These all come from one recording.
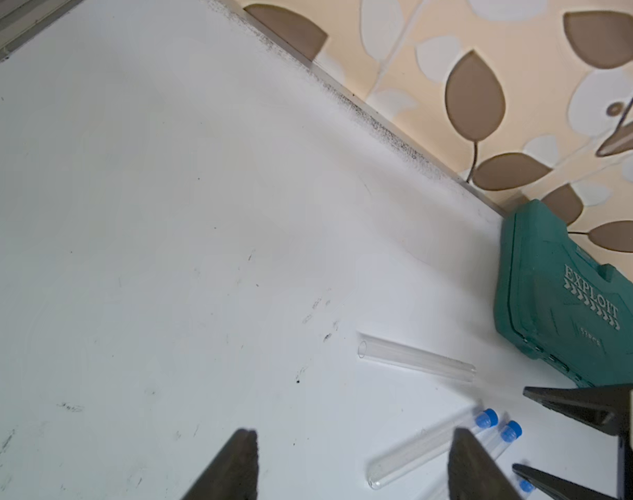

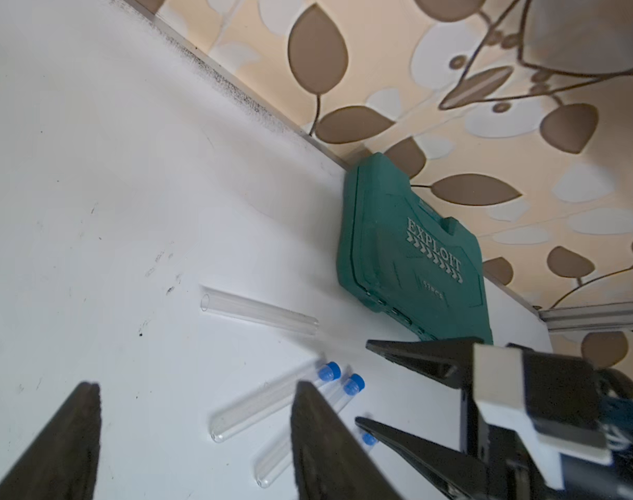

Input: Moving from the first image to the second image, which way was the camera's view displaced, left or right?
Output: Right
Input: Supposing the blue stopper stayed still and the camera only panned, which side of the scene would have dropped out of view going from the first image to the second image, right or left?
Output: Left
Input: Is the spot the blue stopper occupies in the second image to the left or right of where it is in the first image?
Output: Left
